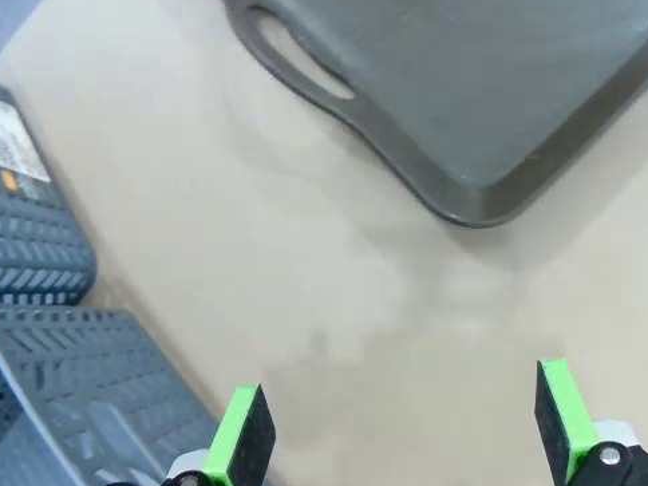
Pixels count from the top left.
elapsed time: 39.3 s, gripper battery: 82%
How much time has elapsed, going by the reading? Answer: 39.3 s
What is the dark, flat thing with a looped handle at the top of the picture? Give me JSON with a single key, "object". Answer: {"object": "tray or griddle pan"}
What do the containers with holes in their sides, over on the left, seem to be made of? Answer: They seem to be made of plastic.
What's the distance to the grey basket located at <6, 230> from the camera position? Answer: The depth is 21.5 centimeters.
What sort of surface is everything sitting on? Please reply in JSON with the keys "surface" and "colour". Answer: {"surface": "flat, smooth surface", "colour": "beige"}
